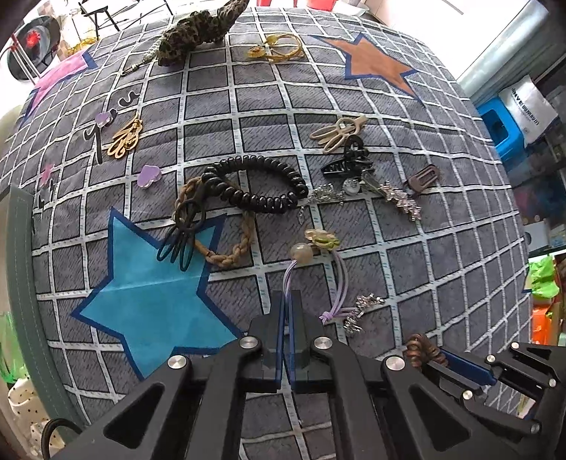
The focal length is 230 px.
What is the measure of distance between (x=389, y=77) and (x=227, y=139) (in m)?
0.21

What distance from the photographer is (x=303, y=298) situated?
0.448 feet

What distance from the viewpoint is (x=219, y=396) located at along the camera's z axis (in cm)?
4.7

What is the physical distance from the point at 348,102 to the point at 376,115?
0.03 m

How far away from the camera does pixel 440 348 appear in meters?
0.13

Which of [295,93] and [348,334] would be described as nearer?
[348,334]

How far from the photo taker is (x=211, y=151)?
15.2 cm

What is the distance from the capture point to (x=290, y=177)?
5.78 inches

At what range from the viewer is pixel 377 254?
0.494ft

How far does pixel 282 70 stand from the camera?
184 mm

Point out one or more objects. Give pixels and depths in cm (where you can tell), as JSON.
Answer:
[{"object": "purple elastic hair tie", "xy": [341, 281]}, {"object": "leopard scrunchie", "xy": [200, 28]}, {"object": "black spiral tie", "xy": [255, 185]}, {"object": "grey checked cloth", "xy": [415, 252], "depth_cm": 15.6}, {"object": "braided tan band", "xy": [230, 258]}, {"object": "star clip", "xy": [400, 203], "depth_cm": 15.7}]

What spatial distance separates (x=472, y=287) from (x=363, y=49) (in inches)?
12.24

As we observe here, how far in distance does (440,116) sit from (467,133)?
0.06 meters

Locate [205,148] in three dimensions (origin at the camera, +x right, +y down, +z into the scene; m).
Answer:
(-0.055, -0.059, 0.152)

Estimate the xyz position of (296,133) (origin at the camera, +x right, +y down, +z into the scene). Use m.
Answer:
(0.010, -0.075, 0.166)

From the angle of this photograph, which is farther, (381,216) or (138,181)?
(381,216)

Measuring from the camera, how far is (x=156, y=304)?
0.401 feet

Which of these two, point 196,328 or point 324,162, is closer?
point 196,328
